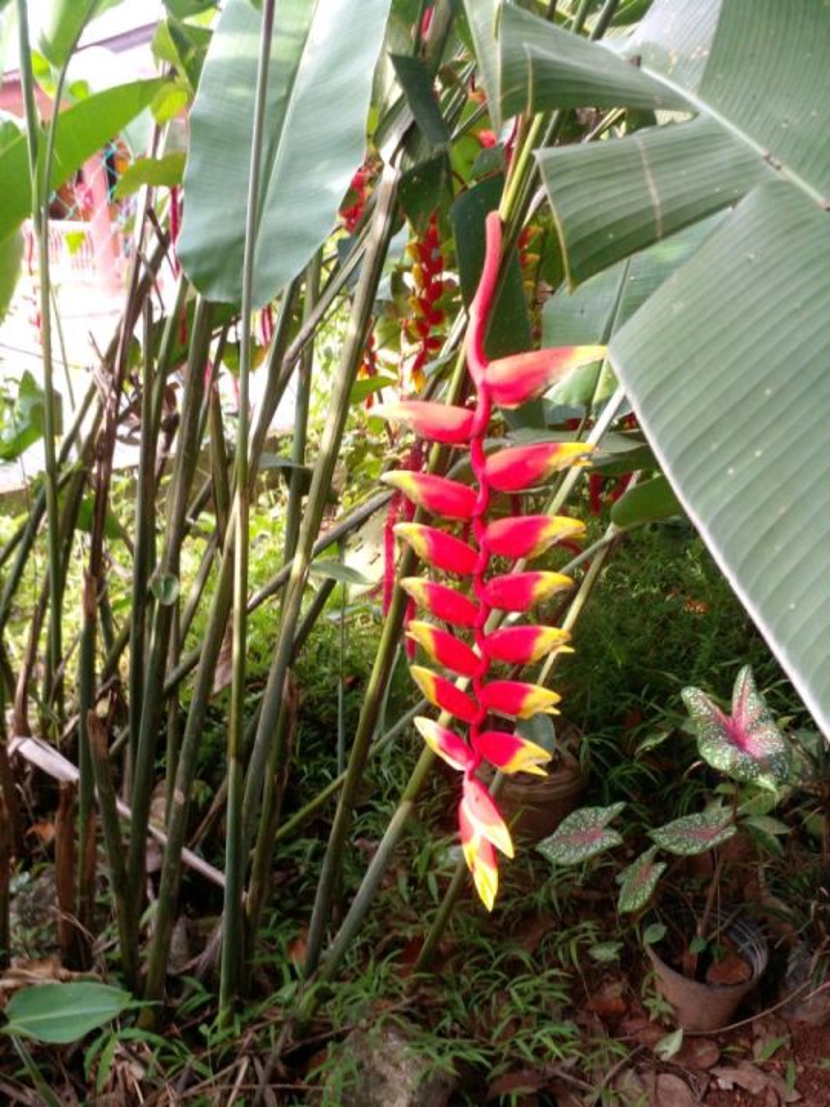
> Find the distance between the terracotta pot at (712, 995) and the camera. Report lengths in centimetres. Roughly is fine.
approx. 182 cm
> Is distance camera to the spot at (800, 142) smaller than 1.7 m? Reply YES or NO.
YES
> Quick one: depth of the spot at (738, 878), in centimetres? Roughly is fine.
approx. 210 cm
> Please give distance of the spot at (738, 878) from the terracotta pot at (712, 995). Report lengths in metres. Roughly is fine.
approx. 0.32 m
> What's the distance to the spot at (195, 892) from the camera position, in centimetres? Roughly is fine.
approx. 197 cm
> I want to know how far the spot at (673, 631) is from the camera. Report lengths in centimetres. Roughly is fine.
approx. 256 cm
